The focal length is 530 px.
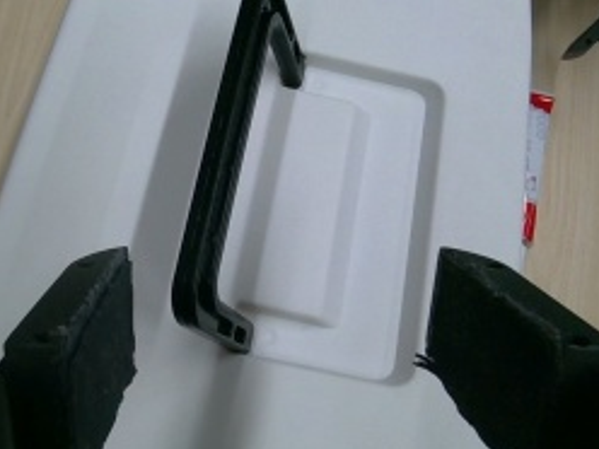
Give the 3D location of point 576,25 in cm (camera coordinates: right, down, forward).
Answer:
(19.9, -14.4, 41.2)

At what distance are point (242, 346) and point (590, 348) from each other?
10.1cm

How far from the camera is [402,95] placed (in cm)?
20.3

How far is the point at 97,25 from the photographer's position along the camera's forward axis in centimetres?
18.5

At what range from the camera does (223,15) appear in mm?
196

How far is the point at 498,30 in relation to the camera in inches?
8.41

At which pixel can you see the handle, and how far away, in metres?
[221, 201], 0.134 metres

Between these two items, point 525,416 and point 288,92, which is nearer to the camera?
point 525,416

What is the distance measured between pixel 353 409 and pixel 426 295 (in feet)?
0.144

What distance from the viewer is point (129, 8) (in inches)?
7.46

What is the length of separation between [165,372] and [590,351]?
0.377 feet

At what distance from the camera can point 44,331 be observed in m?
0.068

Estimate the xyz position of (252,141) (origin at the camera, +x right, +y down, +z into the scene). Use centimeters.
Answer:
(-1.7, -2.9, 18.2)

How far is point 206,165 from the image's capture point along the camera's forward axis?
0.436 feet

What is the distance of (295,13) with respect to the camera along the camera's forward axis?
7.98 inches

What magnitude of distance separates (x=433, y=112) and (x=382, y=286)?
6.9cm

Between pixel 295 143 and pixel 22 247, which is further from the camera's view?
pixel 295 143

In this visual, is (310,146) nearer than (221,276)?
No
